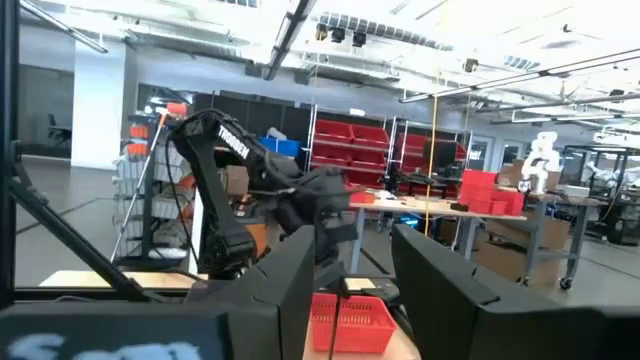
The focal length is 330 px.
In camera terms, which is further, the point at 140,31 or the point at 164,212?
the point at 140,31

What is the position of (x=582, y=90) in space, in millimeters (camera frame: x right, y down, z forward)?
(3764, -1327, 4632)

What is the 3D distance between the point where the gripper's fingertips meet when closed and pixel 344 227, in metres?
0.438

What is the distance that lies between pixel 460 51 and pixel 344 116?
179.3 centimetres

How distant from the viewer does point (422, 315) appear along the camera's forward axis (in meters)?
0.082

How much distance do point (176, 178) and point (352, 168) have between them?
7.547 feet

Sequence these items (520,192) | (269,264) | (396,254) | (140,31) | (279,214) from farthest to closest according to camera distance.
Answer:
(140,31), (520,192), (279,214), (396,254), (269,264)

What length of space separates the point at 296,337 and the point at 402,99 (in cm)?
537.5

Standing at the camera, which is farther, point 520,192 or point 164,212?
point 520,192

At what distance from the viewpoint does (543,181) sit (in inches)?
124.66

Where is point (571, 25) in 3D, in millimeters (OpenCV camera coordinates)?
(2833, -1781, 3642)

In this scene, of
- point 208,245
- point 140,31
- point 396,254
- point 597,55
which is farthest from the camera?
point 140,31

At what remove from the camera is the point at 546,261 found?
10.907ft

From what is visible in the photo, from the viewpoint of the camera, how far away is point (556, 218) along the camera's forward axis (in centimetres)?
336.0

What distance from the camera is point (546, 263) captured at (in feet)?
10.925

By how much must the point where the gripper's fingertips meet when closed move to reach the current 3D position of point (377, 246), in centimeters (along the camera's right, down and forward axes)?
(66.2, 75.8, 381.7)

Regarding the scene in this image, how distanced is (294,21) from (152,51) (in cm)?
255.5

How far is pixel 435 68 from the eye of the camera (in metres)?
4.818

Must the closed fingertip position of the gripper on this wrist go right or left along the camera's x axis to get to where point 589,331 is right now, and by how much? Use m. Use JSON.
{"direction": "right", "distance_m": 0.020}

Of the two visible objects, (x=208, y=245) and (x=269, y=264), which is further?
(x=208, y=245)

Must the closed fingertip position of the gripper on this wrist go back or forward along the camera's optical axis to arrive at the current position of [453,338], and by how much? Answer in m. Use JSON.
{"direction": "back", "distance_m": 0.042}

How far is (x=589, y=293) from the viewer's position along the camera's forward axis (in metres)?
3.338

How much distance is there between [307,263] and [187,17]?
195.50 inches

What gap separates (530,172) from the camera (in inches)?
126.03

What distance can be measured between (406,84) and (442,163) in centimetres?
145.2

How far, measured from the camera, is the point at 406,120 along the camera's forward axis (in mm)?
4703

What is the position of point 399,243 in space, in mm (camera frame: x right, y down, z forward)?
(23, 18, 97)
